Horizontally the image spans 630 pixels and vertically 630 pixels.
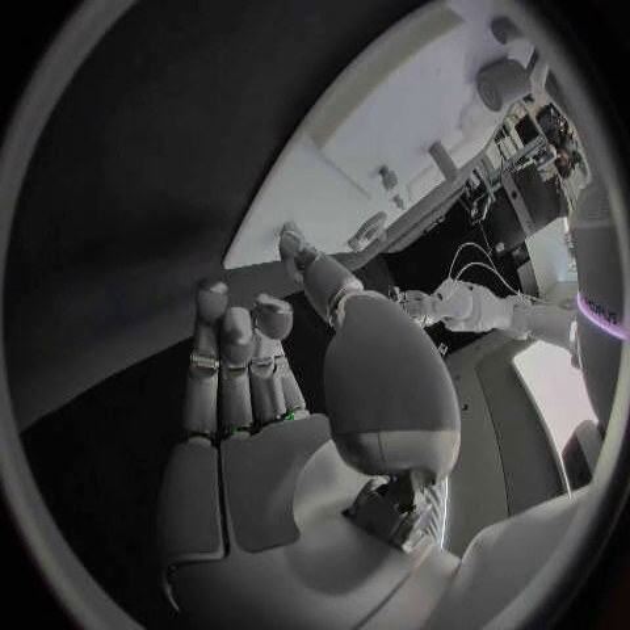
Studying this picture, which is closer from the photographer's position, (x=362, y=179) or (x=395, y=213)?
(x=362, y=179)

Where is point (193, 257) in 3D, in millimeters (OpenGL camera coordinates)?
(-87, 34, -114)

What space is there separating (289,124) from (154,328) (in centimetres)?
18.7

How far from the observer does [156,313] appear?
125 millimetres

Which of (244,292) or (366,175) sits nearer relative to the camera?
(366,175)

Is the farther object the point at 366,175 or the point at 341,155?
the point at 366,175

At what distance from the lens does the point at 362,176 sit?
4.65 inches

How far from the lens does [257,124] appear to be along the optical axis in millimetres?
65

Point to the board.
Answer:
(381,118)

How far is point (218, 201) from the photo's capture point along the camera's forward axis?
9.1 centimetres

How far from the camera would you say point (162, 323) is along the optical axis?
0.144 m

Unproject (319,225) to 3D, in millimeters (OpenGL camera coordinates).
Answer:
(11, 77, -183)

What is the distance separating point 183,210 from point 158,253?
0.101ft

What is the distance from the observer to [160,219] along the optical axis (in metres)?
0.070

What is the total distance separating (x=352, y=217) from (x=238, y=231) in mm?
157

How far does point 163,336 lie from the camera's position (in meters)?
0.163

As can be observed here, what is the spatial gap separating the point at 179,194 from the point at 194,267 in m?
0.063

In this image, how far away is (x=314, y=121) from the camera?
0.071 metres
